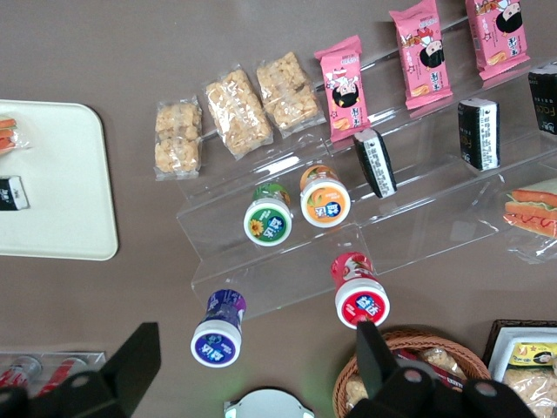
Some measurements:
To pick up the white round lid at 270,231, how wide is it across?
The span of the white round lid at 270,231 from edge to edge is 2.1 inches.
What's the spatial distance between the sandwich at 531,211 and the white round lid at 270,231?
A straight line from the sandwich at 531,211 to the white round lid at 270,231 would be 11.2 inches long.
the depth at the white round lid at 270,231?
The range from the camera to the white round lid at 270,231 is 15.2 inches.
